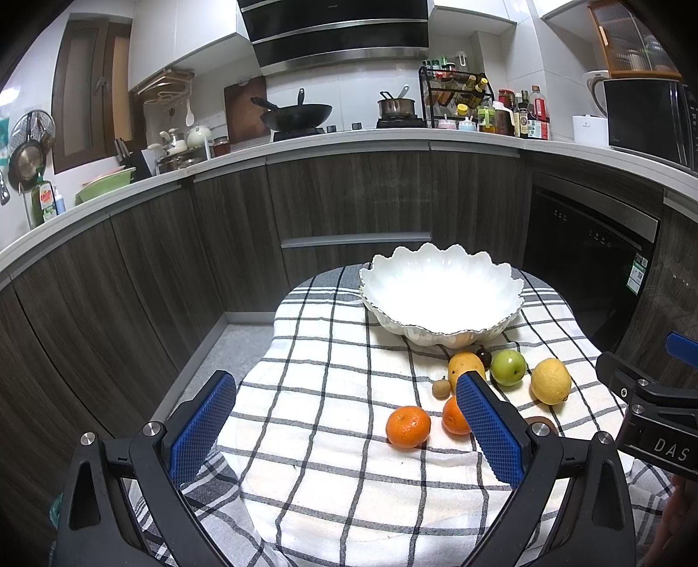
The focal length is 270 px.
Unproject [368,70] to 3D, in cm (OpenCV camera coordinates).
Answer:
(12.3, -120.5, 104.9)

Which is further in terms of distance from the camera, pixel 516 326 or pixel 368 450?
pixel 516 326

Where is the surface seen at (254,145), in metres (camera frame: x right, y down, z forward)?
(-0.527, -0.867, 1.301)

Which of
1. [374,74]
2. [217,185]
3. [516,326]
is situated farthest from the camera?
[374,74]

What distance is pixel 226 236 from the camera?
40.88 inches

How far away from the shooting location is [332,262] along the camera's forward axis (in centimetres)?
105.7

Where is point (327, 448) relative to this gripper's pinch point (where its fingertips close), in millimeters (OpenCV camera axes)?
(-19, 129, 126)

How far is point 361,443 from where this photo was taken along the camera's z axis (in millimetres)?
258

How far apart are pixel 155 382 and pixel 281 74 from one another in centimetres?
161.6

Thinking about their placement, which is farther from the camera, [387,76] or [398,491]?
[387,76]

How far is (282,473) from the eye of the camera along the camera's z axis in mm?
231

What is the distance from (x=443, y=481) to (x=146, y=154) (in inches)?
70.27

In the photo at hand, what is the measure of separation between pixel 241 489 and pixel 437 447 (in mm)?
213

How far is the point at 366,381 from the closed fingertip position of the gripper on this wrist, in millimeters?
225

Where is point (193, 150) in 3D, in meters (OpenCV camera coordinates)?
(-0.875, -0.839, 1.184)

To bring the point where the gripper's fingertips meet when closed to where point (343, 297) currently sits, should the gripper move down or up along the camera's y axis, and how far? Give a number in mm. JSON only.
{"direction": "up", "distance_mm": 33}

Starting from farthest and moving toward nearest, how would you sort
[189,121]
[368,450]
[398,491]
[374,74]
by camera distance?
[189,121]
[374,74]
[368,450]
[398,491]

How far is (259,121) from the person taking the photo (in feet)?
4.01

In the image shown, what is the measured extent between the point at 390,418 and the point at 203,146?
1.58 metres

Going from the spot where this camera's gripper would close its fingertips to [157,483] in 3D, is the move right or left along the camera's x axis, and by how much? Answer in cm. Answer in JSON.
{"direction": "left", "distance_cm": 4.5}

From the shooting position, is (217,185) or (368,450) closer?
(368,450)

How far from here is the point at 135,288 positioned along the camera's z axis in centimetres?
68.6

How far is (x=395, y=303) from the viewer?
48.2cm

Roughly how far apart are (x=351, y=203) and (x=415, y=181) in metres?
0.24

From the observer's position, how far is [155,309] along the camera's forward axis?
0.79m

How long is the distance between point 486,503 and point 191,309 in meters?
1.16

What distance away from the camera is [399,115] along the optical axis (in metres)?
0.93
